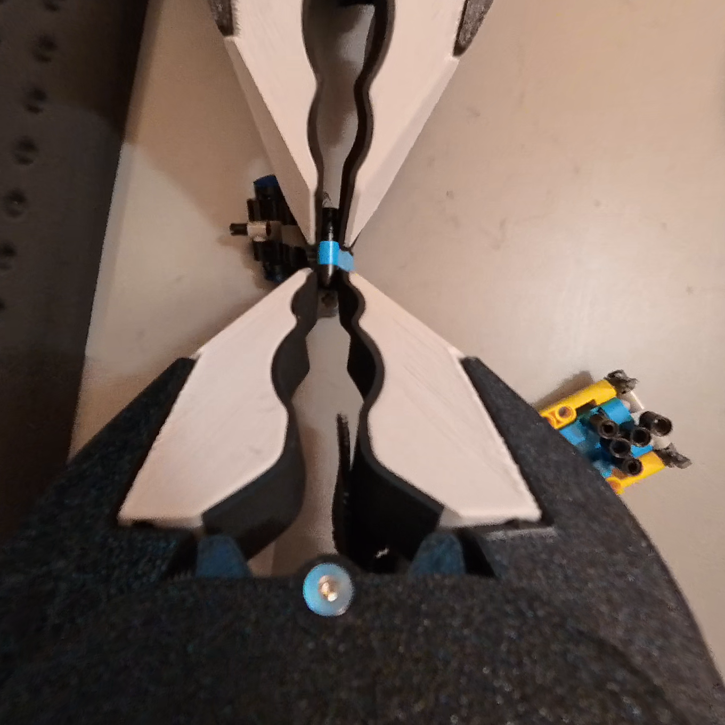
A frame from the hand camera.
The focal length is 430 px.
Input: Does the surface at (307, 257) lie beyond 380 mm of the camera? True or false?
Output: False
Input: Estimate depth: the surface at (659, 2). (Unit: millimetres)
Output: About 182 mm from the camera.
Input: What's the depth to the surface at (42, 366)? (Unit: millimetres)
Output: The depth is 163 mm.
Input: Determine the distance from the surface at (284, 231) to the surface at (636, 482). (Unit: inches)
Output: Best guess: 7.0 in.
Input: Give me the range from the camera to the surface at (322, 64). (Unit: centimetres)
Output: That's 17.6 cm.
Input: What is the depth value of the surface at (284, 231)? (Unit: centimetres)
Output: The camera is 16.3 cm from the surface at (284, 231).
